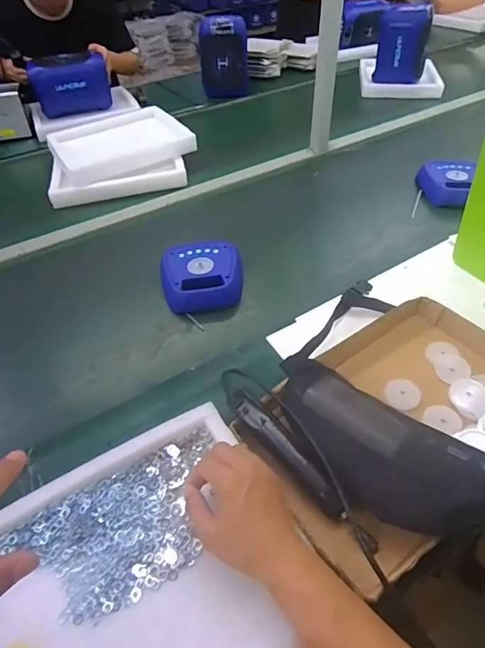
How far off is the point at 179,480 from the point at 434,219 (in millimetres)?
808

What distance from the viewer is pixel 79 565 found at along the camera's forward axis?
50.1cm

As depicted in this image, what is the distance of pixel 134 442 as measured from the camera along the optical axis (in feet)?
1.900

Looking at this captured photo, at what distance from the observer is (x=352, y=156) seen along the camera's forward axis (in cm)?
123.7

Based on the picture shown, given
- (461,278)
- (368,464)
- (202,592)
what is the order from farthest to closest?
1. (461,278)
2. (368,464)
3. (202,592)

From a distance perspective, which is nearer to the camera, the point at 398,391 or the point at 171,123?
the point at 398,391

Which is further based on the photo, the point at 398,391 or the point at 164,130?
the point at 164,130

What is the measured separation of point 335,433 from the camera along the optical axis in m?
0.583

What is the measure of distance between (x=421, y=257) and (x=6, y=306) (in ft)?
3.165

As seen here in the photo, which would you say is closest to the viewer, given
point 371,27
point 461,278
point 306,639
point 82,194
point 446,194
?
point 306,639

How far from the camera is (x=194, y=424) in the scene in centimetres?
59.5

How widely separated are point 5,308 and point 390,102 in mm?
1415

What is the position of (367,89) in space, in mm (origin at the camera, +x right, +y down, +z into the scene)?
(445, -836, 1472)

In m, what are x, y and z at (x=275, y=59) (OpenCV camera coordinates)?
(0.132, -1.053, 1.638)

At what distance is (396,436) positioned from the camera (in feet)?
1.840

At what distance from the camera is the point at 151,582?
0.485 metres

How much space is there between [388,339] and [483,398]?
0.160 meters

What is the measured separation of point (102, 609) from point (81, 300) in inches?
35.01

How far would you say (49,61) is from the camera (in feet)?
4.491

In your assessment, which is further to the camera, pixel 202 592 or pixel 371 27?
pixel 371 27

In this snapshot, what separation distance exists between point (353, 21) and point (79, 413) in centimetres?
192.5

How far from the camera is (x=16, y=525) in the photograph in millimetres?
516

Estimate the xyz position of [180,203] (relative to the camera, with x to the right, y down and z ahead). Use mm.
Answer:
(-161, -313, 1096)
